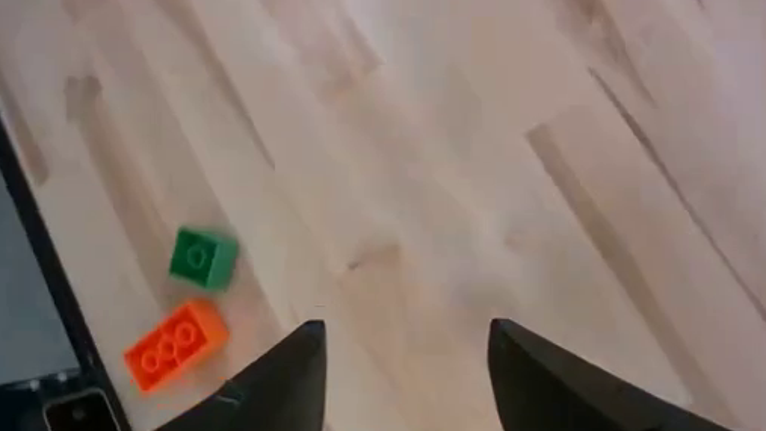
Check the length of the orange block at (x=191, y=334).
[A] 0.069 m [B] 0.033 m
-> A
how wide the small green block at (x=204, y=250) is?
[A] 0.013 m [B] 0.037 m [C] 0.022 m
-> B
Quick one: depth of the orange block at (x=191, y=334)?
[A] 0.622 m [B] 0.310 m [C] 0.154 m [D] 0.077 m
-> B
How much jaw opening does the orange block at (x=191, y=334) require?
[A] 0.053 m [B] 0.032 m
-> B
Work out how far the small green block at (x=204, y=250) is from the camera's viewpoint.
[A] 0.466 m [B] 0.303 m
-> B
